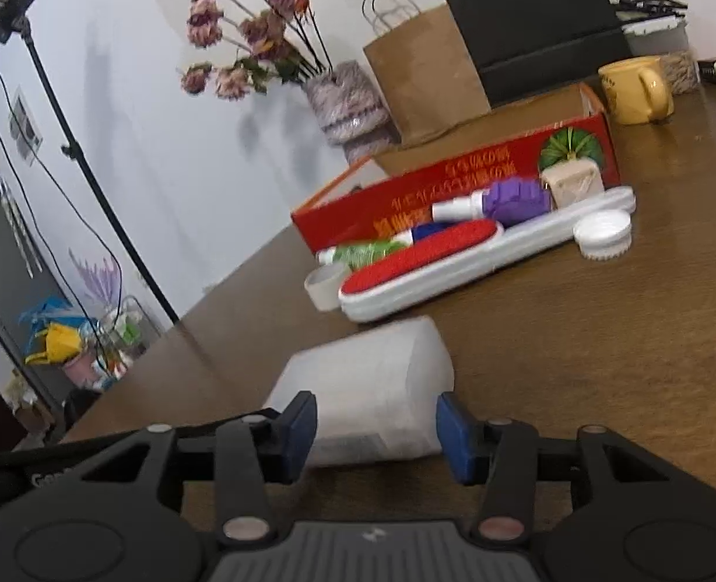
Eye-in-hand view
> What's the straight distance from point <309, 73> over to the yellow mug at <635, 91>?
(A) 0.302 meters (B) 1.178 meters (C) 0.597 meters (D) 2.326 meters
(C)
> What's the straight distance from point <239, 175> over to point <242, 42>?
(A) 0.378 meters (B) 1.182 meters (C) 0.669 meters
(A)
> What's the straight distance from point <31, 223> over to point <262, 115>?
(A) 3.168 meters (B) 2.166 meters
(B)
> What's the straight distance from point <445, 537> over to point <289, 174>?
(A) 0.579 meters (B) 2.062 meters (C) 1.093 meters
(C)
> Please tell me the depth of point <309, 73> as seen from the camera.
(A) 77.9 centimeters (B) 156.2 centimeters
(A)
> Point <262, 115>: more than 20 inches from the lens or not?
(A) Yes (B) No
(A)
